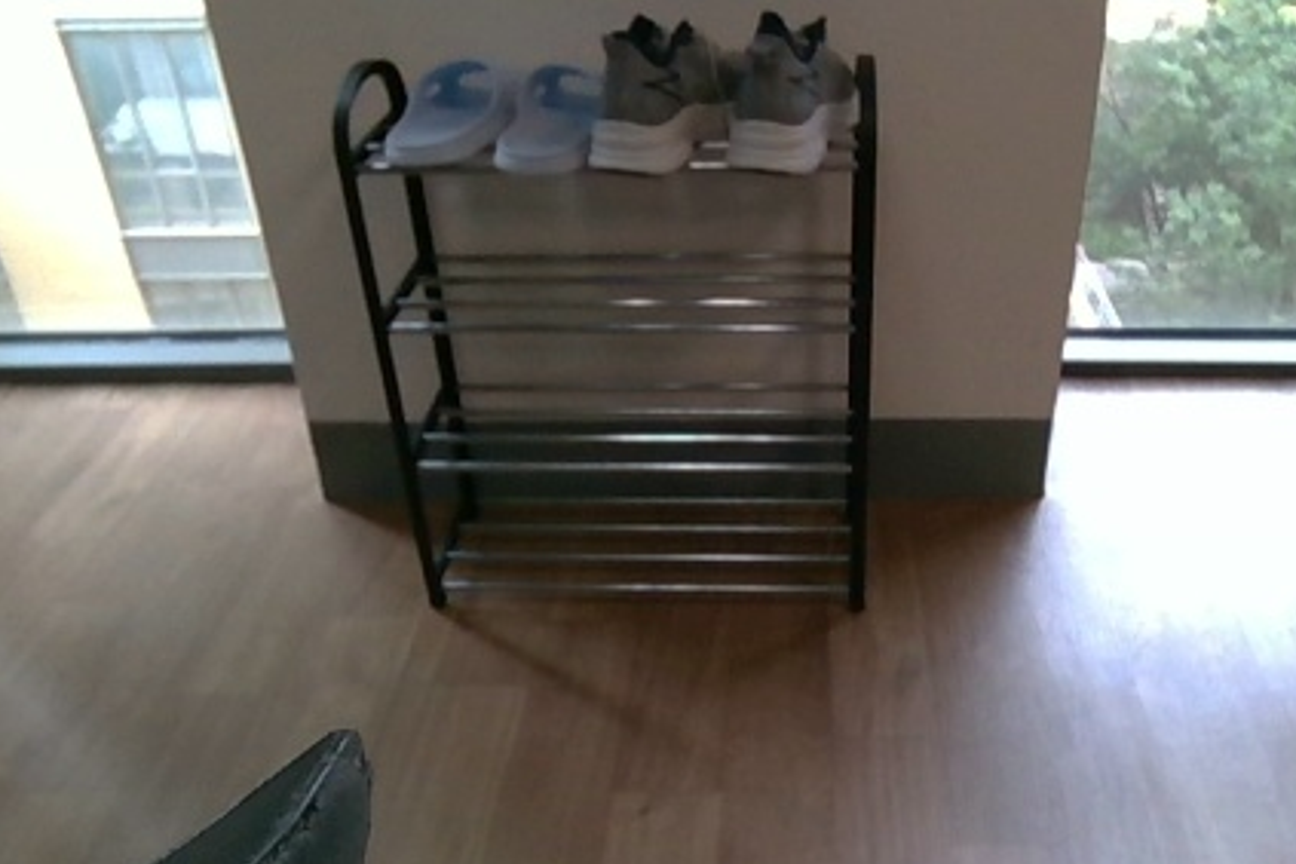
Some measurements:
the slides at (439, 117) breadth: 0.101 meters
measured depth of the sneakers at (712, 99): 1.165 meters
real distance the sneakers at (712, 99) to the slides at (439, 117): 0.263 meters
